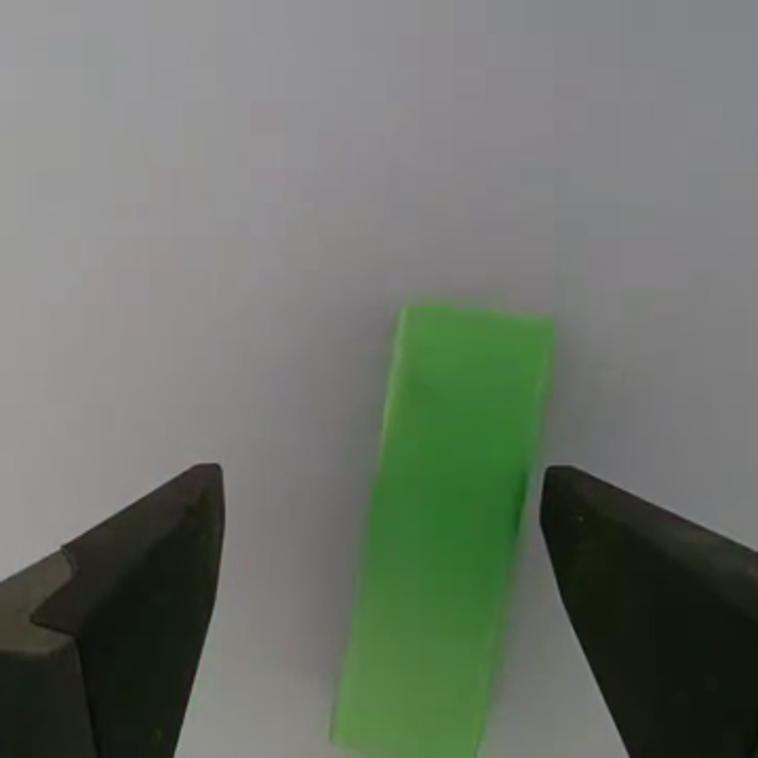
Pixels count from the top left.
[request] Give me the fingertip distance to the vivid green block. Give it in millimeters.
[reply] 9 millimetres.
